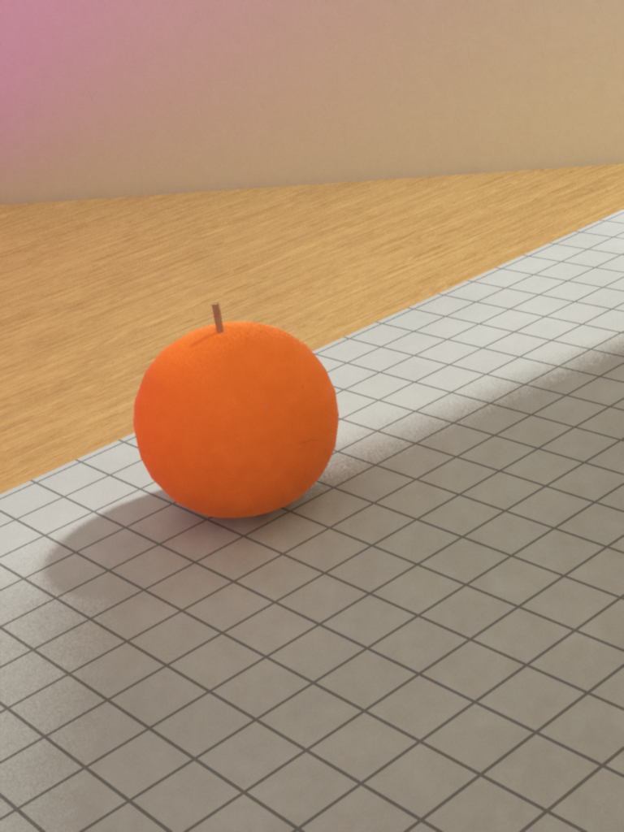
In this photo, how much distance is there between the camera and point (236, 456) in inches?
17.24

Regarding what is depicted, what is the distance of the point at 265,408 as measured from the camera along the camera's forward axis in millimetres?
438

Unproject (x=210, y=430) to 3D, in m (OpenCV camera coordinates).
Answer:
(-0.032, 0.005, 0.436)

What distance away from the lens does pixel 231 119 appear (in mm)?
3599

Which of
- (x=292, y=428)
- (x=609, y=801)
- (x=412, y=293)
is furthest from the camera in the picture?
(x=412, y=293)

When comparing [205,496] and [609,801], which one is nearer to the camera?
[609,801]

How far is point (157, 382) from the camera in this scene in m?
0.450

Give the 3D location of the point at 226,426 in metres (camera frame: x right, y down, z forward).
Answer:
(-0.027, 0.004, 0.436)

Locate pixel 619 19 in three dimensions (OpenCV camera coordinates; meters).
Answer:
(0.726, -0.936, 3.212)

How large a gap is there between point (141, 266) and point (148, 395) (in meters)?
2.739

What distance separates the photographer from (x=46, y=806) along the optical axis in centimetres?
34.6

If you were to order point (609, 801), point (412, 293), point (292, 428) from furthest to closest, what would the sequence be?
point (412, 293) → point (292, 428) → point (609, 801)

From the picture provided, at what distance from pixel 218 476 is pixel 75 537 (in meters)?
0.069

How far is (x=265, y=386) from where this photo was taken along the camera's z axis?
43.9 centimetres

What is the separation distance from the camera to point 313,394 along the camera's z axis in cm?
44.9

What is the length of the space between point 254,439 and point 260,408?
10mm

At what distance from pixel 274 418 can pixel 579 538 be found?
0.342 feet

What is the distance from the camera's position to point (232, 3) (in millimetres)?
3463

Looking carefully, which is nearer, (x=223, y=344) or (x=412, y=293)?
(x=223, y=344)

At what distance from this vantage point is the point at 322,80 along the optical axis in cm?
348.1

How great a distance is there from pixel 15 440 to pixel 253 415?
1.934 m

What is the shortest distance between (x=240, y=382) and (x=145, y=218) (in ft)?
10.402
